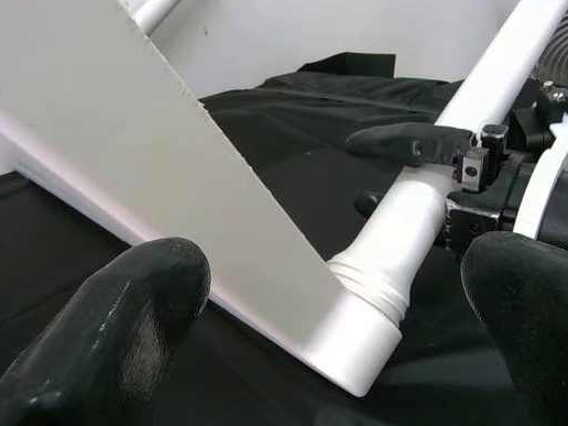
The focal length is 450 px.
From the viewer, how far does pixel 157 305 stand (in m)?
0.077

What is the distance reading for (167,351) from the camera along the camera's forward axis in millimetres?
82

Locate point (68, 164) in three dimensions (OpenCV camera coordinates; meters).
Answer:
(-0.058, -0.013, 0.124)

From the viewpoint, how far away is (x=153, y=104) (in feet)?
0.437

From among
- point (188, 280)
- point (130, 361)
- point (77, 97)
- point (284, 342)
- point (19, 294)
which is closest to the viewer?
point (130, 361)

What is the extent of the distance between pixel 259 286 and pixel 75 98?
9.4 centimetres

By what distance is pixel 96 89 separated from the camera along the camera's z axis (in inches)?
4.83

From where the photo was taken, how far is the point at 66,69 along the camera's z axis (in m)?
0.117

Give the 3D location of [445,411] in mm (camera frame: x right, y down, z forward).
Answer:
(81, 100, 222)

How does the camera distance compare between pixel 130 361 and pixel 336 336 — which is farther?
pixel 336 336

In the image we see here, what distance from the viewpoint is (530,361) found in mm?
76

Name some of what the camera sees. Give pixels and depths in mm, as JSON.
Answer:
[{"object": "socket", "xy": [364, 317], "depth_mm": 210}]

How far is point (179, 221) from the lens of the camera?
149 mm

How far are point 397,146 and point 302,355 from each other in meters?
0.111

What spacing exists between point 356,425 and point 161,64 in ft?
0.613

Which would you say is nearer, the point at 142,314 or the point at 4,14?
the point at 142,314

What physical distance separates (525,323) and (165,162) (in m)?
0.107

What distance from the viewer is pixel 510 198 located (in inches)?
7.87
